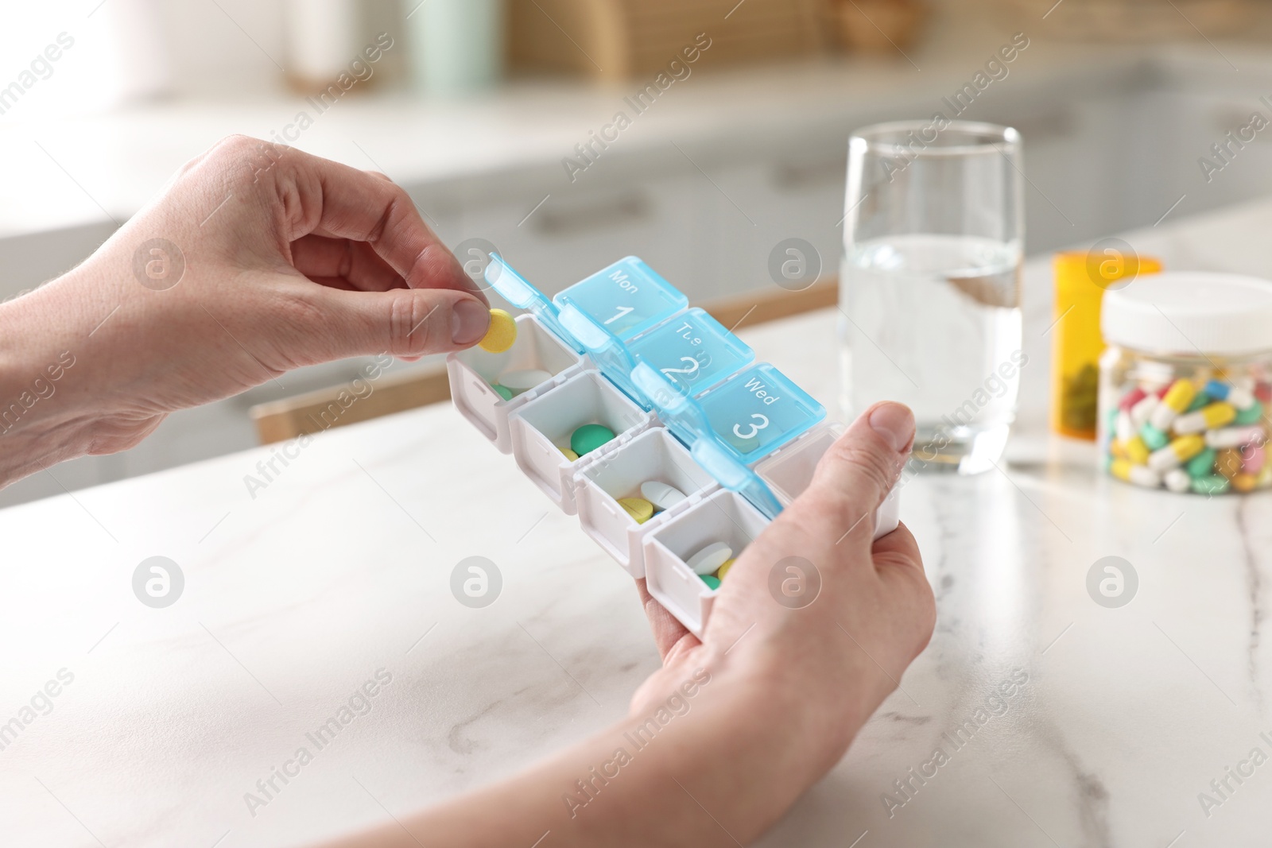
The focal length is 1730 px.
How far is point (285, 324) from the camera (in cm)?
48.4
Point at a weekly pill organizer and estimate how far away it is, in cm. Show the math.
Pixel: (653, 422)
Edges: (489, 281), (886, 533)
Size in the image = √((886 - 489)² + (533 - 281)²) = 470 px
Actual size ≈ 13.0 cm
Depth = focal length × actual size / size in the image = 1730 × 13.0 / 470 = 47.9 cm
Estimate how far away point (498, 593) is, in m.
0.52
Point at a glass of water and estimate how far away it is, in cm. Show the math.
Pixel: (936, 284)
Edges: (926, 121), (944, 470)
Size in the image = √((944 - 926)² + (470 - 121)²) = 349 px
Actual size ≈ 11.5 cm
Depth = focal length × actual size / size in the image = 1730 × 11.5 / 349 = 57.0 cm
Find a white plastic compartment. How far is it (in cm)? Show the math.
Pixel: (691, 540)
Edges: (661, 604), (737, 493)
Size in the image = √((737 - 661)² + (604 - 493)²) = 135 px
Actual size ≈ 3.5 cm
Depth = focal length × actual size / size in the image = 1730 × 3.5 / 135 = 44.9 cm
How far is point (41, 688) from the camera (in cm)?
47.4
